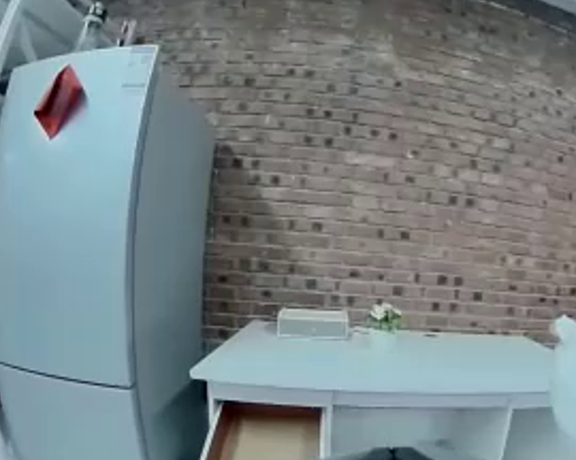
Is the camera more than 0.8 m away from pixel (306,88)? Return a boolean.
True
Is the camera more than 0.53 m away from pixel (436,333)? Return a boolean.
True
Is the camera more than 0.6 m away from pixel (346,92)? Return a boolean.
True
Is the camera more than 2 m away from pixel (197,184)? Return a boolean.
False
